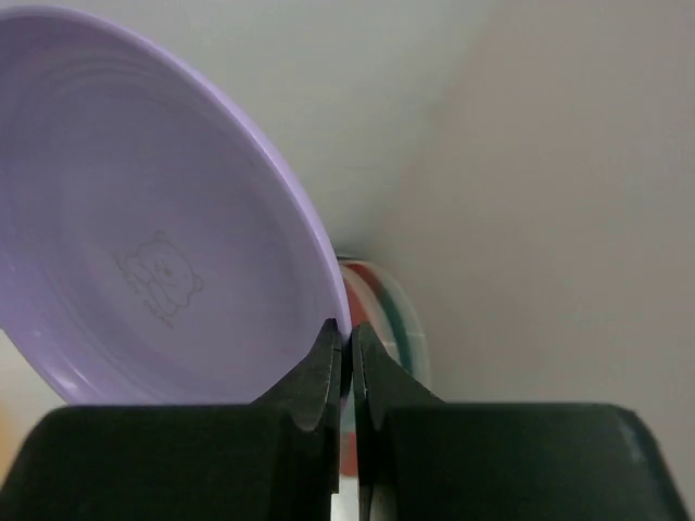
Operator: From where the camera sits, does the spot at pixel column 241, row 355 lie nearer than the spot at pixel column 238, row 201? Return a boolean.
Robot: false
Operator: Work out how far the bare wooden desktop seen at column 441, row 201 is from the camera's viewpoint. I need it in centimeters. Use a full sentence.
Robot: This image doesn't seem to have a bare wooden desktop in it.
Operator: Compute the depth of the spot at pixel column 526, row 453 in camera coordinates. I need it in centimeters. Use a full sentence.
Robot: The camera is separated from the spot at pixel column 526, row 453 by 3.2 centimeters.
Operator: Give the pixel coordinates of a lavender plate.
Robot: column 142, row 250
